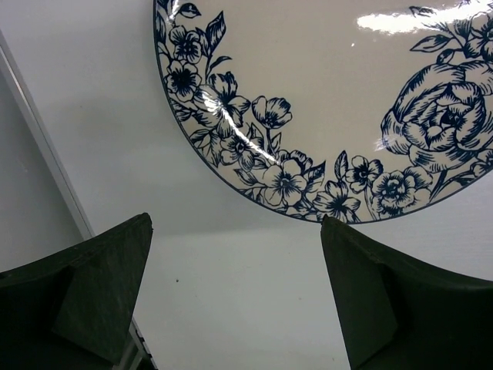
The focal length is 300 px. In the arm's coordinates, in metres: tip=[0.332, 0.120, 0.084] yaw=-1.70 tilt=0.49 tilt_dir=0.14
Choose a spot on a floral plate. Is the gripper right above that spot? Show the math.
Floral plate: pixel (350, 113)
Where the gripper would land: (250, 182)
Error right in the picture ≈ 0.061 m
Error up in the picture ≈ 0.043 m
Picture right, in the arm's axes = (cos(yaw), sin(yaw)) = (cos(-1.70), sin(-1.70)) = (-0.129, -0.992)
Picture up, in the arm's axes = (-sin(yaw), cos(yaw)) = (0.992, -0.129)
Move = error right * picture right + error up * picture up = 0.061 * (-0.129, -0.992) + 0.043 * (0.992, -0.129) = (0.035, -0.066) m
New position = tip + move = (0.332, 0.120) + (0.035, -0.066) = (0.367, 0.054) m
Distance to move = sqrt(0.035^2 + (-0.066)^2) = 0.075 m
Lined up (within 0.02 m)? 0.075 >= 0.02, so no
